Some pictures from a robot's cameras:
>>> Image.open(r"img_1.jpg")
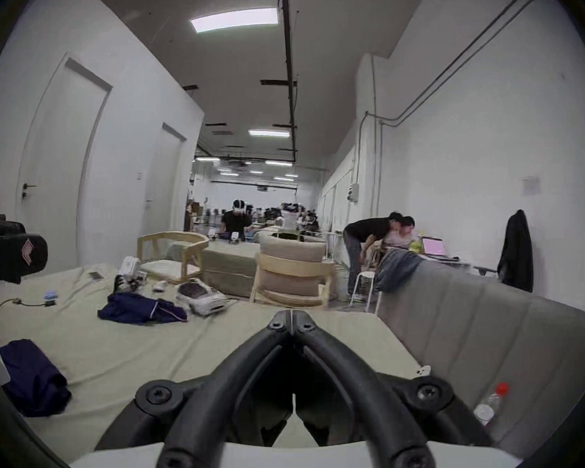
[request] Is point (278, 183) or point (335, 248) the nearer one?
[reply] point (335, 248)
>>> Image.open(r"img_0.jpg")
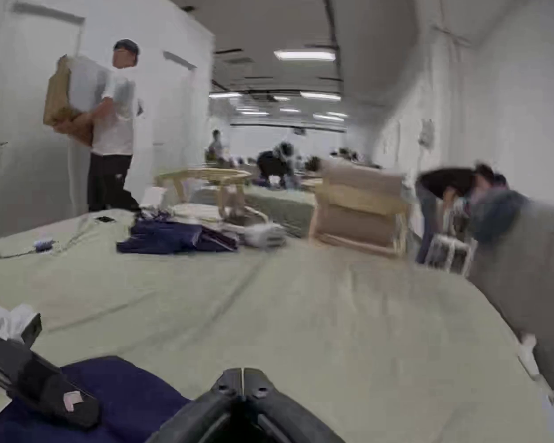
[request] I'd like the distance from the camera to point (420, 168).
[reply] 3.90 m
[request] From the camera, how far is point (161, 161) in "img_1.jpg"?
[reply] 2.69 m
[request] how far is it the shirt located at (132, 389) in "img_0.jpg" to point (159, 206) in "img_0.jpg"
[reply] 0.87 m
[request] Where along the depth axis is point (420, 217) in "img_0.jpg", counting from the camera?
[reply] 3.60 m
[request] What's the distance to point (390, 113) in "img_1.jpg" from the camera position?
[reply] 3.35 m
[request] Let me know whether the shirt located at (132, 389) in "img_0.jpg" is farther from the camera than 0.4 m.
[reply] no
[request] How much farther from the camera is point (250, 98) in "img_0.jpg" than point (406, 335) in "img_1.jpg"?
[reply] 6.83 m
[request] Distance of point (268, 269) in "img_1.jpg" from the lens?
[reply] 1.17 m
